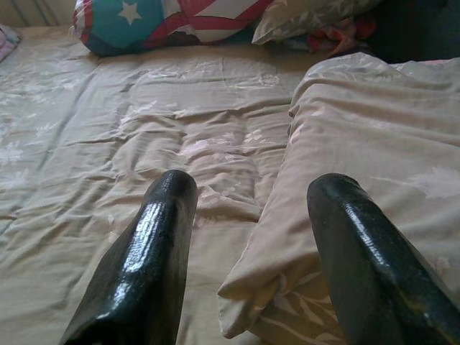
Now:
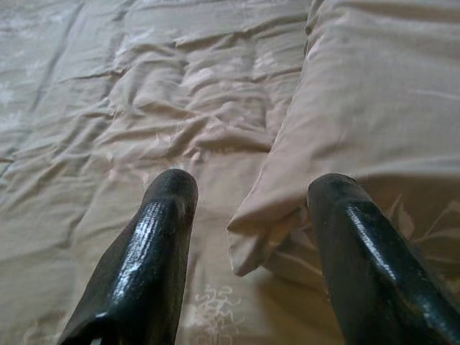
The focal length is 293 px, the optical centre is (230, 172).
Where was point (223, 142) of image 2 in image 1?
[215, 210]
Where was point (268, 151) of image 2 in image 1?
[256, 220]
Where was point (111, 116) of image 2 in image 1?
[113, 179]
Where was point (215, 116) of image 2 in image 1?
[209, 185]
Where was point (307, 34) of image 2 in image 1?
[290, 116]
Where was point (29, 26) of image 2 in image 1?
[43, 92]
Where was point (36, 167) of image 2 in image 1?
[38, 226]
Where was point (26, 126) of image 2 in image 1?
[32, 185]
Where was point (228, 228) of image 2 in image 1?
[219, 292]
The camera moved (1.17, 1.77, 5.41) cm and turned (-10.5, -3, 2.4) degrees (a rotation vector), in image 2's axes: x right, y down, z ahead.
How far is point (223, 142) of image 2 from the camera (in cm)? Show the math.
Same point in image 1: (215, 210)
Lens distortion: small
With the camera's turn undone = (215, 210) rotated by (10.5, 3, -2.4) degrees = (231, 156)
Disparity in y = 156 − 142 = 14 px
Pixels from centre = 156 − 172 = -16 px
Depth = (focal length × move down − pixels from centre × move ahead) / disparity = (293 × 1.77 − (-16) × 5.41) / 14 = (518.61 − (-86.56)) / 14 = 605.17 / 14 = 43.2 cm
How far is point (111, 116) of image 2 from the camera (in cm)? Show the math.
Same point in image 1: (113, 179)
Lens distortion: small
With the camera's turn undone = (113, 179) rotated by (10.5, 3, -2.4) degrees = (129, 130)
Disparity in x = 129 − 111 = 18 px
Pixels from centre = 129 − 230 = -101 px
Depth = (focal length × move right − pixels from centre × move ahead) / disparity = (293 × 1.17 − (-101) × 5.41) / 18 = (342.81 − (-546.41)) / 18 = 889.22 / 18 = 49.4 cm
